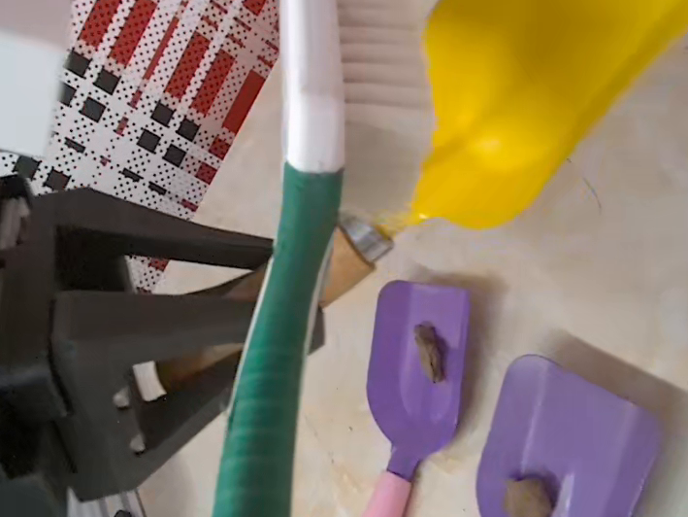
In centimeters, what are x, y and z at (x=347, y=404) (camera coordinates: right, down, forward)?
(-0.1, 8.6, 42.9)

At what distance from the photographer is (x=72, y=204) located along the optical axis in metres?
0.194

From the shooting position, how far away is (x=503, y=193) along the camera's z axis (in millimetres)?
185

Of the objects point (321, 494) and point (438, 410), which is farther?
point (321, 494)

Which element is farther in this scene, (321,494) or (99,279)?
(321,494)

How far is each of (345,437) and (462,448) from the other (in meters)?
0.085

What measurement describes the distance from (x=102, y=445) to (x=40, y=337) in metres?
0.039

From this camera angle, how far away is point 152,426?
198mm

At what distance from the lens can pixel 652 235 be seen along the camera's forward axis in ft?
1.091

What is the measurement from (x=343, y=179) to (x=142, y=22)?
1.889 ft

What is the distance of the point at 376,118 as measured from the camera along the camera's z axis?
0.407 ft

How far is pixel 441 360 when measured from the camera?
375 millimetres

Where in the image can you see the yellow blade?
[573, 34]

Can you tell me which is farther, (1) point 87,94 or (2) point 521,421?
(1) point 87,94

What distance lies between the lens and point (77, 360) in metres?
0.160

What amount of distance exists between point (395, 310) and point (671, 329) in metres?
0.143

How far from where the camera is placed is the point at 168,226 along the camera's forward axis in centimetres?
20.4

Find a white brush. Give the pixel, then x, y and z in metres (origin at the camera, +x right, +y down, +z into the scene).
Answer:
(376, 5), at (0.006, -0.050, 0.138)

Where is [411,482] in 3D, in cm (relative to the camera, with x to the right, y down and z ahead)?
(3.4, 11.4, 37.6)
